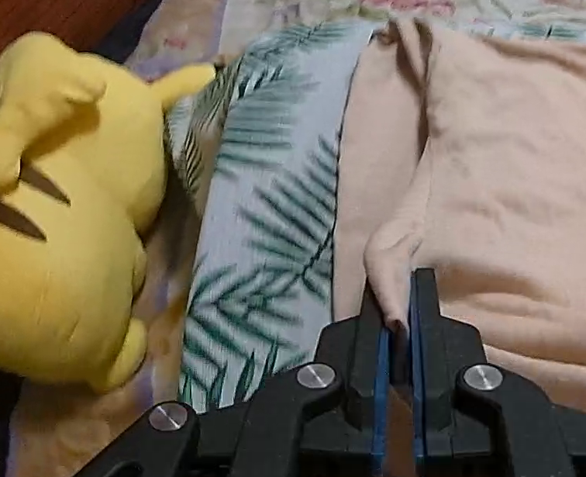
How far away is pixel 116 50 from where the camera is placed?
2.602ft

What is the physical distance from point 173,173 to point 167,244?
93 millimetres

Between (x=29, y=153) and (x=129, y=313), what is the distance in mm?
181

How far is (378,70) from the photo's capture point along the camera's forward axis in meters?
0.282

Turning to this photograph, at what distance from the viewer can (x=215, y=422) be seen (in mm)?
80

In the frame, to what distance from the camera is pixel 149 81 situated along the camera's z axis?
0.676m

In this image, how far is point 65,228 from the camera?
0.392 meters

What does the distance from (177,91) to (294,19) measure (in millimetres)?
457

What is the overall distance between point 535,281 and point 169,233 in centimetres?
44.8

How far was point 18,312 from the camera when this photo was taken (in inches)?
13.44

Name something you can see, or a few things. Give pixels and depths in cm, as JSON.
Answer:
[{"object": "yellow toy", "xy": [50, 219], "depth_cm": 38.6}, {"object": "bed", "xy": [260, 235], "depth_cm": 21.8}]

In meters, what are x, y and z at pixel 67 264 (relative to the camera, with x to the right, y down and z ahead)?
(-0.192, 0.027, 0.375)

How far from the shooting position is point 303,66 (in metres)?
0.306

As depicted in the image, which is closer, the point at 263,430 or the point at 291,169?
the point at 263,430

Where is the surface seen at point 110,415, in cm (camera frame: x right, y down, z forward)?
(-17.9, 16.9, 41.4)

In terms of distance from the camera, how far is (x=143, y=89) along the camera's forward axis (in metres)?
0.529

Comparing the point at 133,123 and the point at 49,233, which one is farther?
the point at 133,123

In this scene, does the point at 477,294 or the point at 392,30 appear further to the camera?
the point at 392,30
